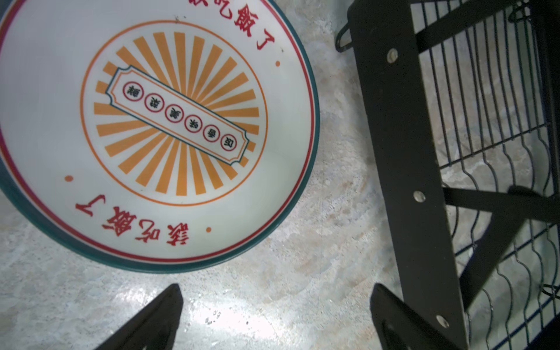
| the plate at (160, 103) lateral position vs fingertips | Left by 0.081 metres. |
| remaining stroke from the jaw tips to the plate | 0.088 metres. |
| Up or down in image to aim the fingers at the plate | Up. |
